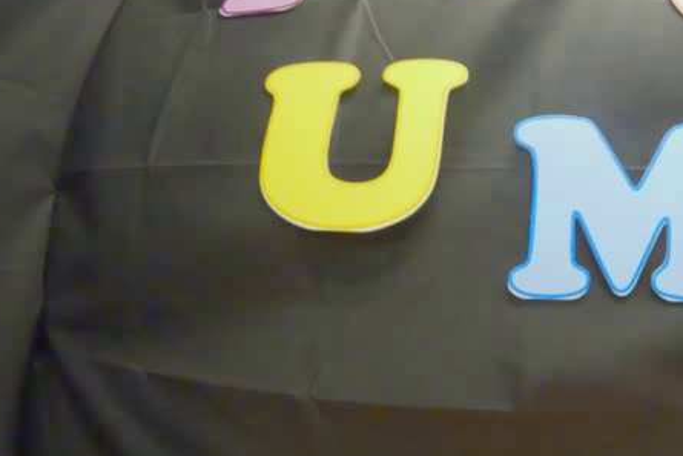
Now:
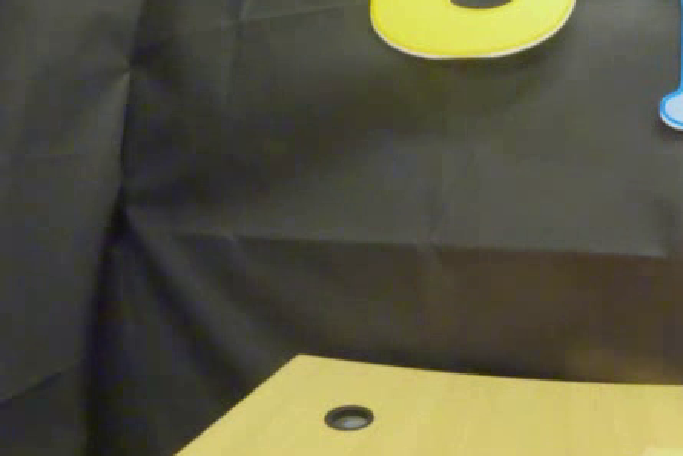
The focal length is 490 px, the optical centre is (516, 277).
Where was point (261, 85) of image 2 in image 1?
[171, 234]
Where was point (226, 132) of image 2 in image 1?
[140, 273]
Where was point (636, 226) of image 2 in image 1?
[484, 382]
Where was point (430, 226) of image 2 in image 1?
[307, 378]
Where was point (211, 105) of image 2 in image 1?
[129, 244]
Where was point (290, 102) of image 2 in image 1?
[194, 254]
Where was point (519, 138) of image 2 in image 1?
[381, 304]
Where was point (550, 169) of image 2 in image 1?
[407, 332]
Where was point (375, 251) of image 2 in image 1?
[262, 395]
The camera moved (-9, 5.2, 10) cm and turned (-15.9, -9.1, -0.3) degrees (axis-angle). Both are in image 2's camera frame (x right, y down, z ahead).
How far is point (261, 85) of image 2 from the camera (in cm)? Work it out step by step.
Same point in image 1: (171, 234)
Lens distortion: too large to triangulate
Estimated depth ≈ 64.7 cm
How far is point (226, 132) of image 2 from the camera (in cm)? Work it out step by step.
Same point in image 1: (140, 273)
Lens distortion: too large to triangulate
Estimated depth ≈ 67.7 cm
